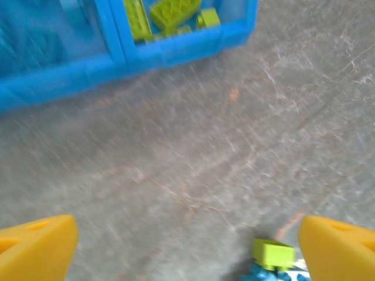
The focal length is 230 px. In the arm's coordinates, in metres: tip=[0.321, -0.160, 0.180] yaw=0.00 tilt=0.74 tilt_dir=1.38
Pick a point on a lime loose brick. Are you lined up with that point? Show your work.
Lime loose brick: pixel (273, 253)
Where the gripper would land, going straight down: (164, 213)
Gap right in the picture ≈ 0.108 m
Gap up in the picture ≈ -0.040 m
Picture right, in the arm's axes = (cos(yaw), sin(yaw)) = (cos(0.00), sin(0.00)) = (1.000, 0.000)
Picture up, in the arm's axes = (-sin(yaw), cos(yaw)) = (0.000, 1.000)
Move = gap right · picture right + gap up · picture up = 0.108 · (1.000, 0.000) + (-0.040) · (0.000, 1.000) = (0.108, -0.040) m
Goal = tip + move = (0.321, -0.160) + (0.108, -0.040) = (0.429, -0.200) m
Length of the move = √(0.108² + (-0.040)²) = 0.115 m
Lined up (within 0.02 m)? 0.115 ≥ 0.02, so no
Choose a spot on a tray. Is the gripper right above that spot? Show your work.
Tray: pixel (176, 50)
Where the gripper would land, going straight down: (164, 213)
Gap right in the picture ≈ 0.006 m
Gap up in the picture ≈ 0.168 m
Picture right, in the arm's axes = (cos(yaw), sin(yaw)) = (cos(0.00), sin(0.00)) = (1.000, 0.000)
Picture up, in the arm's axes = (-sin(yaw), cos(yaw)) = (0.000, 1.000)
Move = gap right · picture right + gap up · picture up = 0.006 · (1.000, 0.000) + 0.168 · (0.000, 1.000) = (0.006, 0.168) m
Goal = tip + move = (0.321, -0.160) + (0.006, 0.168) = (0.327, 0.008) m
Length of the move = √(0.006² + 0.168²) = 0.168 m
Lined up (within 0.02 m)? 0.168 ≥ 0.02, so no
